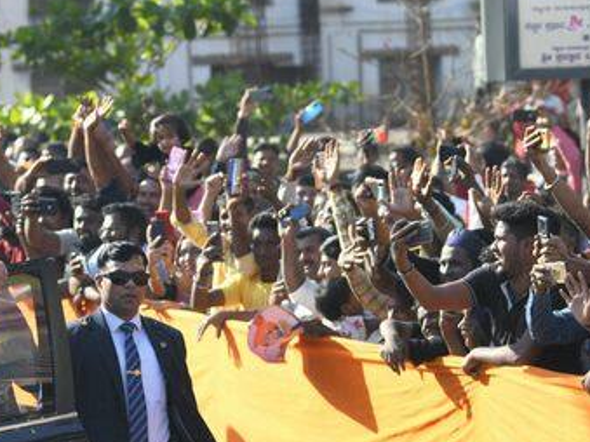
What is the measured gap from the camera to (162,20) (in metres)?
44.5

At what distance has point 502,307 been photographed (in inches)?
379

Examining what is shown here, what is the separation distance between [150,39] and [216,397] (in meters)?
32.9

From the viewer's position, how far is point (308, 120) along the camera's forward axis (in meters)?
16.5

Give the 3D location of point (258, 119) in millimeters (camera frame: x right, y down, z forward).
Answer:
(-605, -1684, 38528)

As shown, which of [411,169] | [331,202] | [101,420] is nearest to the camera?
[101,420]

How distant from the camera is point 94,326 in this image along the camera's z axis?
28.3ft

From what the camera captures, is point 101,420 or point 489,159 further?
point 489,159

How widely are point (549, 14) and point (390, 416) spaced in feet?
43.7

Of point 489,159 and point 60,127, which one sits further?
point 60,127

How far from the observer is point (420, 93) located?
38.3 m

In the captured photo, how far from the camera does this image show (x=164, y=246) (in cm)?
1365

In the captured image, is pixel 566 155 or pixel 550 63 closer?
pixel 566 155

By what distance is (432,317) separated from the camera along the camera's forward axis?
33.2ft

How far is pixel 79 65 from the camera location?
1709 inches

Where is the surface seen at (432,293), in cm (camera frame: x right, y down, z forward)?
(56, 30, 953)

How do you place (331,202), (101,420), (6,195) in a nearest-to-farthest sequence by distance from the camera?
(101,420) → (331,202) → (6,195)

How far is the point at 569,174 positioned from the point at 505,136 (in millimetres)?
9427

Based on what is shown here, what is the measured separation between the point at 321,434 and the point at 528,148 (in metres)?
2.33

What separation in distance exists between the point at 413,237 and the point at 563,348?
1846 mm

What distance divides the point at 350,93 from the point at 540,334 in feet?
98.2

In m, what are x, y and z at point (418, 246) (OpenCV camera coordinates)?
(0.62, 0.13, 11.61)

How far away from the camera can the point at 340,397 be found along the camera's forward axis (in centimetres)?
1068
